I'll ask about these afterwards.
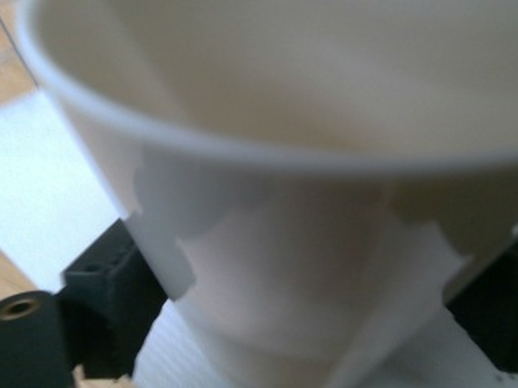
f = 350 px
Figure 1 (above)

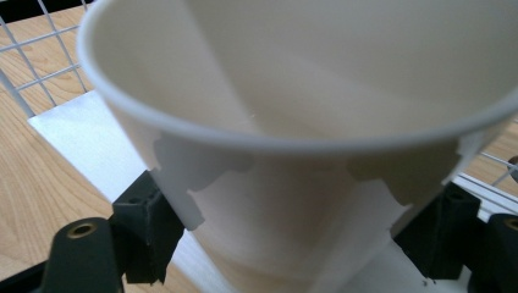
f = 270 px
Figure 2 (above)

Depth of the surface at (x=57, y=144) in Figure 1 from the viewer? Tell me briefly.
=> Roughly 17.5 centimetres.
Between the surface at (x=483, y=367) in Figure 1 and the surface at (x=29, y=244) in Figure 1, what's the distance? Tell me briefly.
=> approx 16.6 centimetres
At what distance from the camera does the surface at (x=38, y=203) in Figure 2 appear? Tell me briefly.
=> Looks like 16.0 centimetres.
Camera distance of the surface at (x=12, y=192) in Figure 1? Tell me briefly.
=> The camera is 15.5 centimetres from the surface at (x=12, y=192) in Figure 1.
